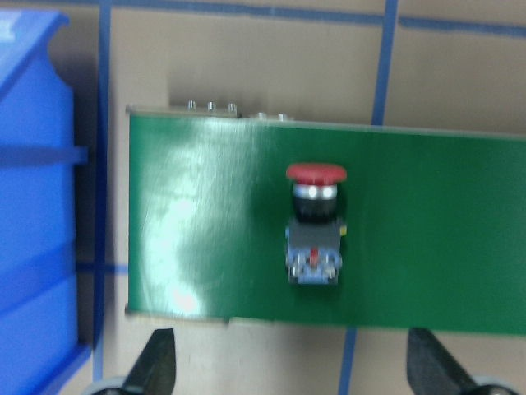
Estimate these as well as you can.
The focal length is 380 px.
<question>To grasp the red mushroom-capped push button at (320, 174), what opening width is needed in inches?</question>
<answer>To fit around the red mushroom-capped push button at (320, 174), the fingers should spread 0.6 inches.</answer>
<question>If I'm looking through this camera, how far away is the red mushroom-capped push button at (320, 174) in inches?</question>
<answer>Along the camera's viewing axis, the red mushroom-capped push button at (320, 174) is 10.4 inches out.</answer>
<question>how long the red mushroom-capped push button at (320, 174) in real life
In inches, please.</question>
<answer>Tip to tip, the red mushroom-capped push button at (320, 174) measures about 1.7 inches.</answer>
